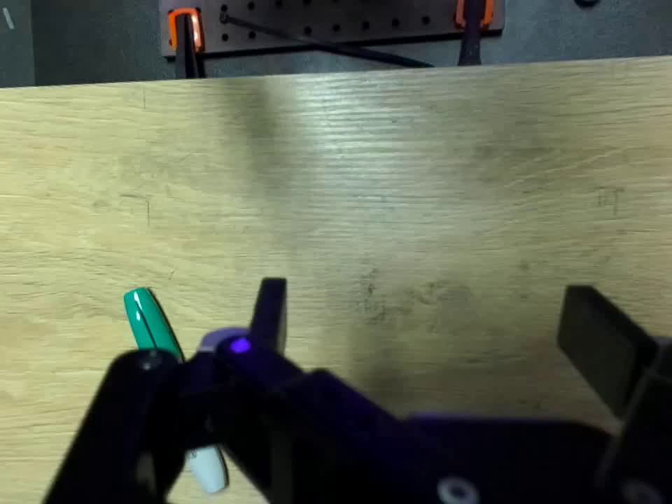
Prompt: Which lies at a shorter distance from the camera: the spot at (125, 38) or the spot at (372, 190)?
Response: the spot at (372, 190)

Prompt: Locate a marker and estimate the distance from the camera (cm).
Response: (148, 322), 32.0 centimetres

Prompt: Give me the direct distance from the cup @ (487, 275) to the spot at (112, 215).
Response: I can't find the cup in this picture.

